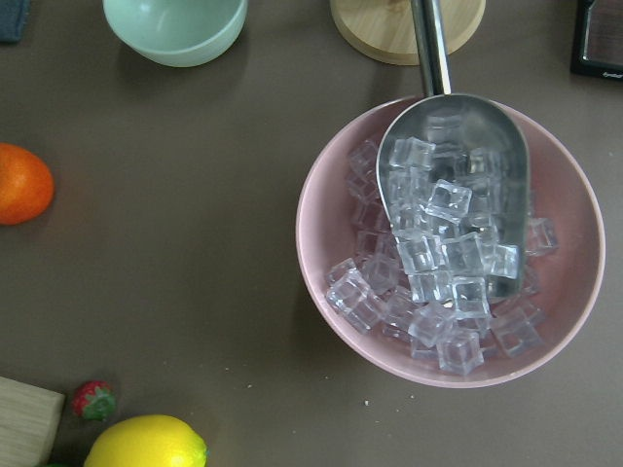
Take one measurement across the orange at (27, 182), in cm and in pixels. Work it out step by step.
Physical span ≈ 6.3 cm
Opposite edges: (27, 151), (27, 220)
Apparent span = 220 - 151 = 69 px
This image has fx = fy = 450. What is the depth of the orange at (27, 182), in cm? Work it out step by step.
Distance = focal length × physical span / apparent span = 450 × 6.3 / 69 = 41.1 cm
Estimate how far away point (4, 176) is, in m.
0.388
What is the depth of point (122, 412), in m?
0.387
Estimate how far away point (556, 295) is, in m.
0.317
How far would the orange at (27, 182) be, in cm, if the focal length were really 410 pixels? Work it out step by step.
Distance = focal length × physical span / apparent span = 410 × 6.3 / 69 = 37.4 cm
